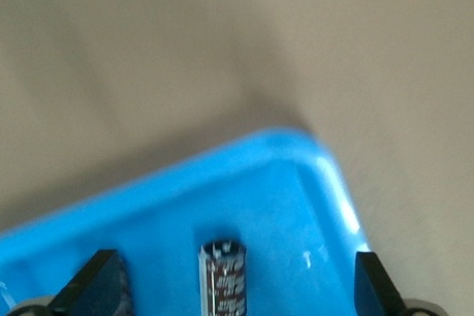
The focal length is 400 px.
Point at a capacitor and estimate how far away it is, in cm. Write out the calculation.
Position in the image: (224, 283)
Edges: (200, 283), (246, 282)
Apparent size = √((246 - 200)² + (283 - 282)²) = 46 px
True size ≈ 2.9 cm
Depth = focal length · true size / apparent size = 400 · 2.9 / 46 = 25.2 cm
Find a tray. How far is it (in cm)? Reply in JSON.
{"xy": [280, 180], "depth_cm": 26.1}
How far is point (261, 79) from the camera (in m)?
0.25
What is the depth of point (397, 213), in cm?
26.7
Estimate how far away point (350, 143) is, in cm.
25.7
